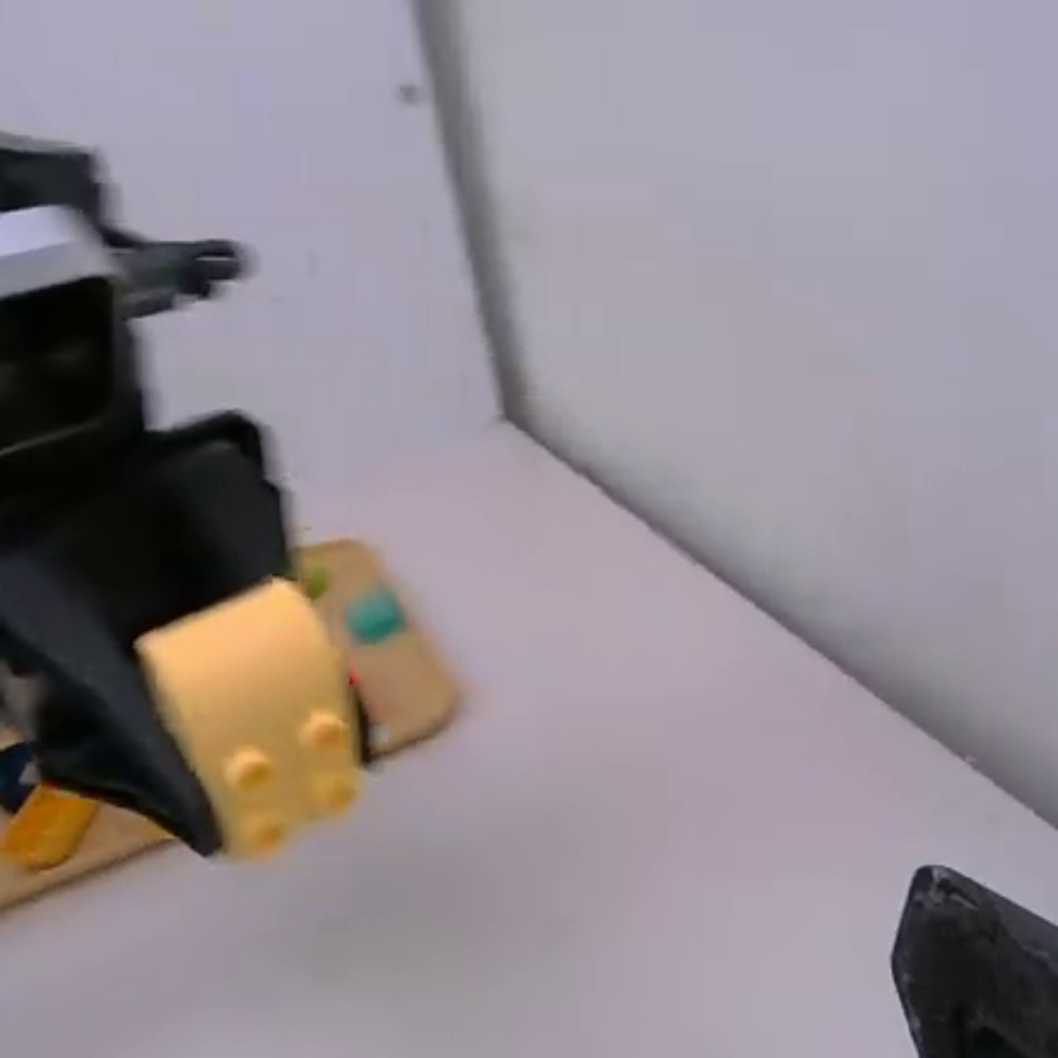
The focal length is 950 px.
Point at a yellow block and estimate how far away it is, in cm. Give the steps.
Position in the image: (247, 676)
Edge pixels: (214, 609), (313, 818)
Span in pixels = sqrt((313 - 214)**2 + (818 - 609)**2) = 231 px
Actual span ~ 4.5 cm
Depth = focal length * actual span / span in pixels = 950 * 4.5 / 231 = 18.5 cm
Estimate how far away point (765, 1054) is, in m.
0.360
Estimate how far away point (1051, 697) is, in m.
0.419
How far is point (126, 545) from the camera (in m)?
0.226
